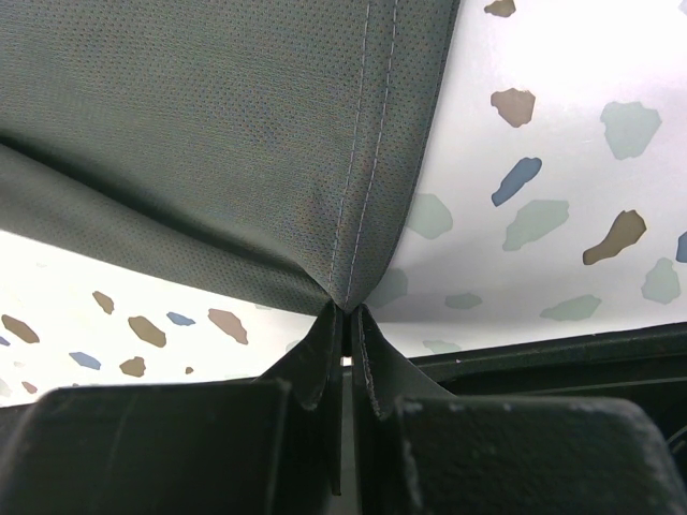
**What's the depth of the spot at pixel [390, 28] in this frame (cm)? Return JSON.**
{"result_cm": 9.6}

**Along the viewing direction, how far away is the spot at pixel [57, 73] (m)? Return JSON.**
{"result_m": 0.118}

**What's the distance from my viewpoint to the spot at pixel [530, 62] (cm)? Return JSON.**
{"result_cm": 9.6}

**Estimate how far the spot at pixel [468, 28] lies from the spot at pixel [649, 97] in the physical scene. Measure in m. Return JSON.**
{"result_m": 0.044}

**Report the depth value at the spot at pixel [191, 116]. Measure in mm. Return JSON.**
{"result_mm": 119}

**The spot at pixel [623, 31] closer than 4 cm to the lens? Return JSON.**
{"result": false}

